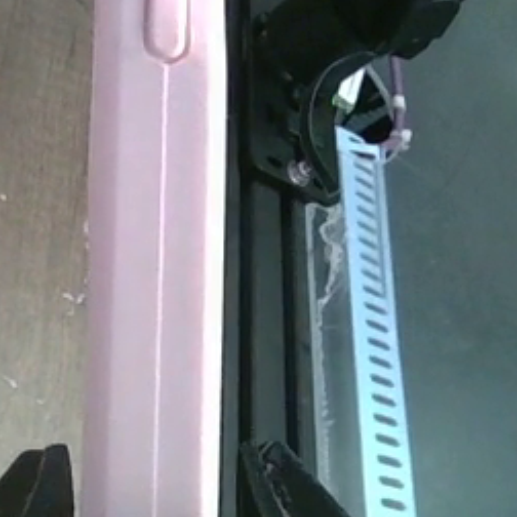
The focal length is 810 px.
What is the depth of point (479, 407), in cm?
48.8
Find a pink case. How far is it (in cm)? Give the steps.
Position in the image: (156, 193)
Edges: (88, 193), (224, 196)
Size in the image = sqrt((224 - 88)**2 + (196 - 193)**2) = 136 px
Actual size ~ 1.3 cm
Distance from the camera = focal length * actual size / size in the image = 810 * 1.3 / 136 = 7.7 cm
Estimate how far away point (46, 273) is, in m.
0.35
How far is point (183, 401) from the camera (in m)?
0.08
